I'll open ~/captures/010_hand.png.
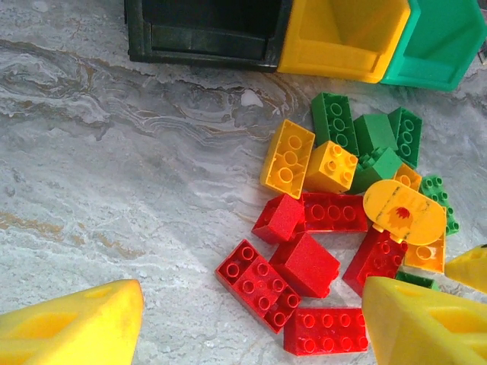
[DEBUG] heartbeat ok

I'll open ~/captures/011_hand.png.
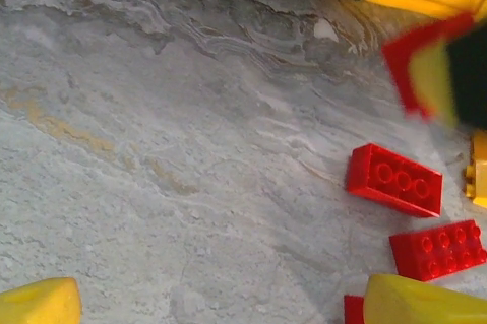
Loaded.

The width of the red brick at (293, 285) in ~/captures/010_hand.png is 47mm.
